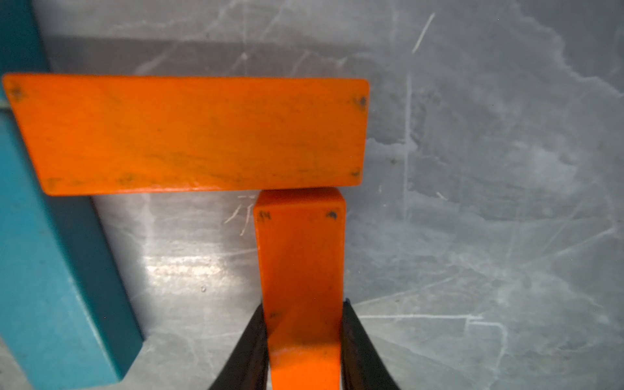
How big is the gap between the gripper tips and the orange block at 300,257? 1.5 in.
